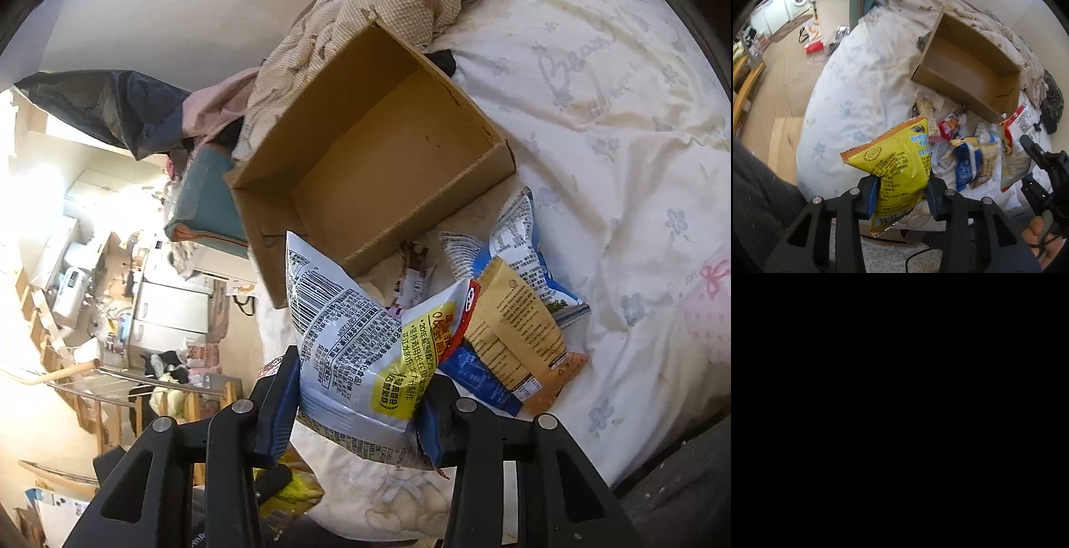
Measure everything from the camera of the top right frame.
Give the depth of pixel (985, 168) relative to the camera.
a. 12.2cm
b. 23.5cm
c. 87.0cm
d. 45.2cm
b
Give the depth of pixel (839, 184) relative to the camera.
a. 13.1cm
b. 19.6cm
b
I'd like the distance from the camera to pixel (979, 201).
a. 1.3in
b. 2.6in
b
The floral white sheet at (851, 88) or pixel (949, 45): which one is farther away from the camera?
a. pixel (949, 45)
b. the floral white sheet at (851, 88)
a
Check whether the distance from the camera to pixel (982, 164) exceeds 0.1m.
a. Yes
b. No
a
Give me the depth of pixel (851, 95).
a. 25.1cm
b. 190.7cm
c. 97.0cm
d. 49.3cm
a
